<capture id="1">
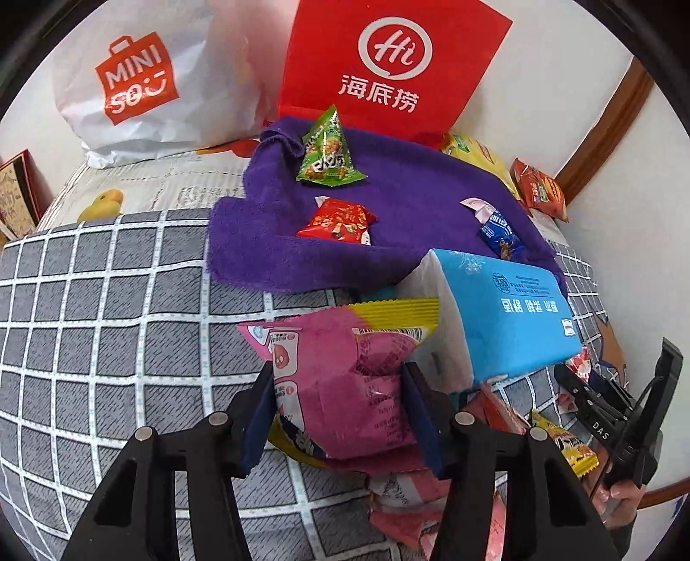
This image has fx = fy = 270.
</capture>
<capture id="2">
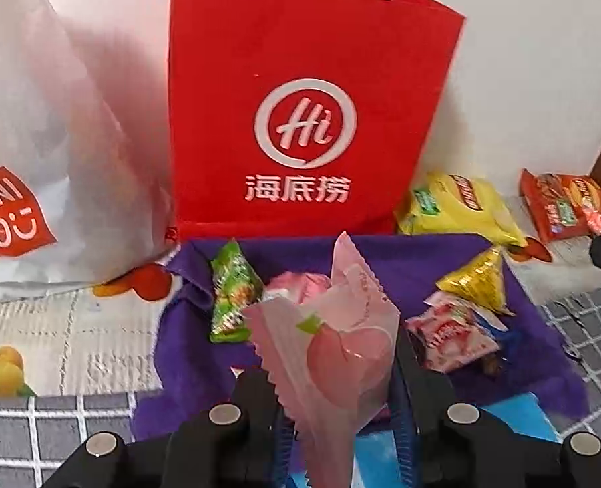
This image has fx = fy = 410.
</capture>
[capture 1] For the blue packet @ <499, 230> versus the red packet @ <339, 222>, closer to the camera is the red packet.
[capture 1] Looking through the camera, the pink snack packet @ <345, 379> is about 94 mm away.
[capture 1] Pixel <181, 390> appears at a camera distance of 125 mm.
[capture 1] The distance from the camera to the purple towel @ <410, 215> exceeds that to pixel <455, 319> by 119 mm.
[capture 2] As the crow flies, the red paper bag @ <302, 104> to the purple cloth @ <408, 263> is 209 mm.
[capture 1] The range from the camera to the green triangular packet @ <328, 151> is 218 mm.
